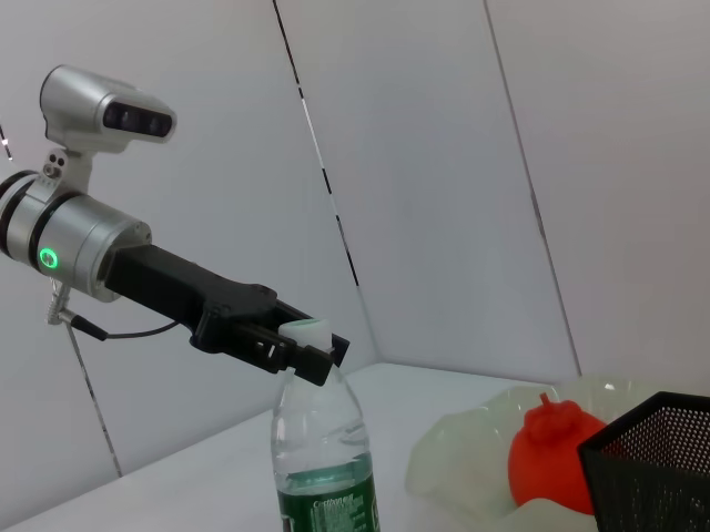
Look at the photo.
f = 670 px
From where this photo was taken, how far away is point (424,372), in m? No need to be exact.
roughly 0.93 m
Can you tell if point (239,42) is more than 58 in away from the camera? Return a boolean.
false
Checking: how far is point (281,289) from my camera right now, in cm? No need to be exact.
roughly 99 cm
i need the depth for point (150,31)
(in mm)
roughly 902 mm
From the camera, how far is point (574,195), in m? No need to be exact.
roughly 0.65 m
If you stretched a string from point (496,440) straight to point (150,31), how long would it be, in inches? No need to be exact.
roughly 27 in
